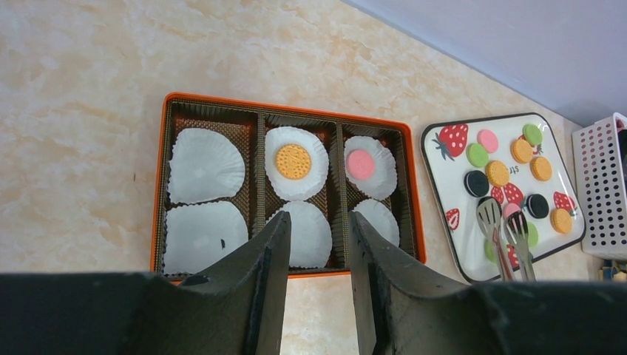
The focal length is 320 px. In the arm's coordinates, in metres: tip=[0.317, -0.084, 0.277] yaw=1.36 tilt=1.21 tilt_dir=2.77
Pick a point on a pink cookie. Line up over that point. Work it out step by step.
Pink cookie: pixel (361, 163)
Spot straight below the gripper: (232, 255)
Offset right in the image: about 0.169 m
Offset up in the image: about 0.134 m
Image right, in the arm's axes = (cos(yaw), sin(yaw)) = (cos(1.36), sin(1.36)) = (0.209, 0.978)
Image up, in the arm's axes = (-sin(yaw), cos(yaw)) = (-0.978, 0.209)
Move = offset right * image right + offset up * image up = 0.169 * (0.209, 0.978) + 0.134 * (-0.978, 0.209) = (-0.096, 0.193) m
New position = tip + move = (0.317, -0.084) + (-0.096, 0.193) = (0.221, 0.109) m
Length of the move = sqrt((-0.096)^2 + 0.193^2) = 0.216 m
Lined up to begin with (within 0.02 m)? 0.216 >= 0.02, so no
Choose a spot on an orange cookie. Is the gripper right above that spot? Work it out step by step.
Orange cookie: pixel (293, 160)
Spot straight below the gripper: (232, 255)
Offset right in the image: about 0.067 m
Offset up in the image: about 0.124 m
Image right, in the arm's axes = (cos(yaw), sin(yaw)) = (cos(1.36), sin(1.36)) = (0.209, 0.978)
Image up, in the arm's axes = (-sin(yaw), cos(yaw)) = (-0.978, 0.209)
Move = offset right * image right + offset up * image up = 0.067 * (0.209, 0.978) + 0.124 * (-0.978, 0.209) = (-0.107, 0.091) m
New position = tip + move = (0.317, -0.084) + (-0.107, 0.091) = (0.210, 0.007) m
Length of the move = sqrt((-0.107)^2 + 0.091^2) = 0.140 m
Lined up (within 0.02 m)? 0.140 >= 0.02, so no
